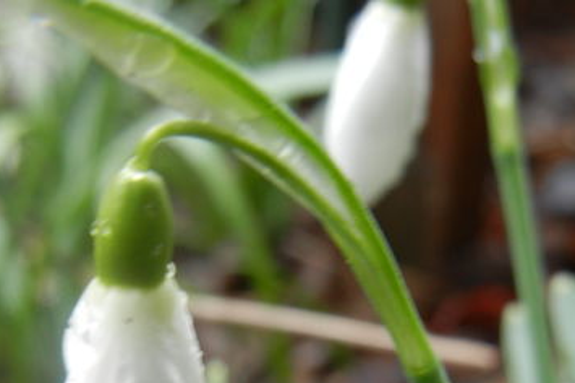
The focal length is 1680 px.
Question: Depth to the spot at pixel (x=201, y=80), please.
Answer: 11.8 centimetres, roughly.

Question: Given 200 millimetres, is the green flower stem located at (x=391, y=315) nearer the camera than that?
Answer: yes

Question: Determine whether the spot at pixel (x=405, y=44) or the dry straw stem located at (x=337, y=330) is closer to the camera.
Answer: That's the spot at pixel (x=405, y=44).

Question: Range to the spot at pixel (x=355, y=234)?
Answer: I'd estimate 12.0 centimetres.

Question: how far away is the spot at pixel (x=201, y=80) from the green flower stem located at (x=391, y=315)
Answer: Around 2.2 centimetres.

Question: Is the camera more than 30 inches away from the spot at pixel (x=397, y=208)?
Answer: no

